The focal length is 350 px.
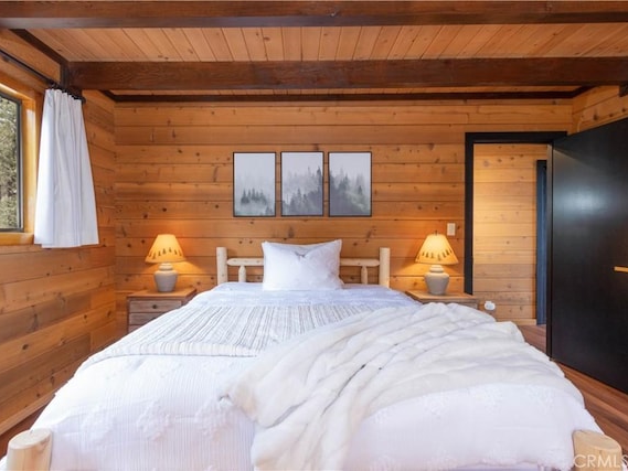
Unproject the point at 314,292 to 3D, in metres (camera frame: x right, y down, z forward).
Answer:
(0.00, 0.42, 2.55)

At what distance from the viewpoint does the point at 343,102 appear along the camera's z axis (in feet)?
10.7

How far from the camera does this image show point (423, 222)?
3338mm

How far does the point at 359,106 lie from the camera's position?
10.8ft

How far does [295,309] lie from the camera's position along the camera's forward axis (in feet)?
6.62

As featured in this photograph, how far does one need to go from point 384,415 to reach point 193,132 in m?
2.98

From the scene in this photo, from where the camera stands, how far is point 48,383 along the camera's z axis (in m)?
2.34

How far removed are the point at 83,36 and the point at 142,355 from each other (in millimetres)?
2225

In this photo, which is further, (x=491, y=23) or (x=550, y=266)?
(x=550, y=266)

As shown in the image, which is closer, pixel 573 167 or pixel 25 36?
pixel 25 36

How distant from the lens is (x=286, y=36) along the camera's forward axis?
231cm

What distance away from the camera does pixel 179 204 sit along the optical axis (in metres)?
3.25

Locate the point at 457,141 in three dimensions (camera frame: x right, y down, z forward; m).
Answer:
(1.34, -0.88, 3.33)

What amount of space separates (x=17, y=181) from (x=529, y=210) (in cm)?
518

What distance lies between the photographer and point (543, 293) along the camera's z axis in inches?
175

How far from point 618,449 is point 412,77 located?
2441 mm

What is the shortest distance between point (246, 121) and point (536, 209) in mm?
3695

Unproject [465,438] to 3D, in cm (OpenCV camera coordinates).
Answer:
(45, 61, 106)

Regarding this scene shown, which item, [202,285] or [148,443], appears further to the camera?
[202,285]

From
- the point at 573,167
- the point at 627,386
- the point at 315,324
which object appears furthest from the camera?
the point at 573,167

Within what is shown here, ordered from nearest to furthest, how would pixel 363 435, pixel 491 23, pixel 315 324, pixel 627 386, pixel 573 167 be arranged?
pixel 363 435 → pixel 315 324 → pixel 491 23 → pixel 627 386 → pixel 573 167

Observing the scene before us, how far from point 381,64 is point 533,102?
171 centimetres

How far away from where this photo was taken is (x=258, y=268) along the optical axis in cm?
328
